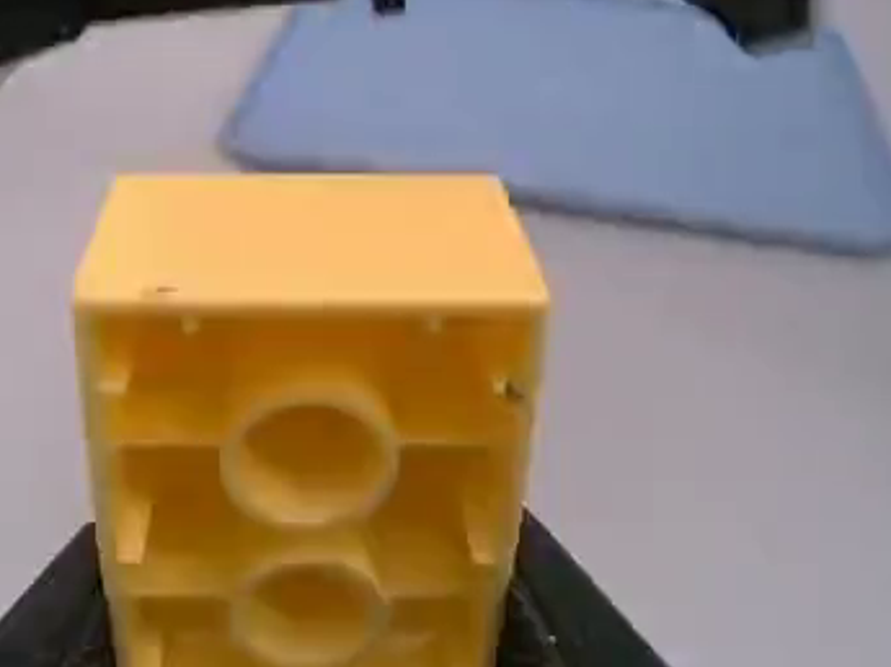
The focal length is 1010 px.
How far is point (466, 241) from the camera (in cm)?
8.0
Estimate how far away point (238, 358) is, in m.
0.075
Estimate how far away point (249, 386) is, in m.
0.076
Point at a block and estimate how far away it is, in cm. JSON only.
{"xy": [313, 352], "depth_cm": 7.4}
